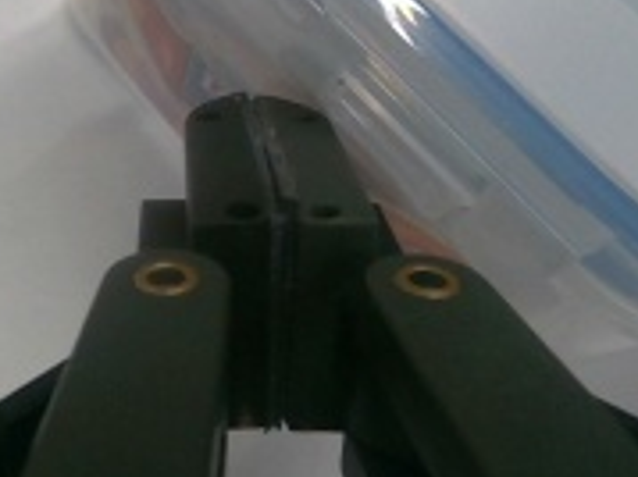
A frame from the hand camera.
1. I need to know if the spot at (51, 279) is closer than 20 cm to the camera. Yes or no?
yes
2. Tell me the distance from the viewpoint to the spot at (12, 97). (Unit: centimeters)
13.8 cm
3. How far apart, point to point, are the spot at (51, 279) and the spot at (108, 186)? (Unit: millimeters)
21 mm
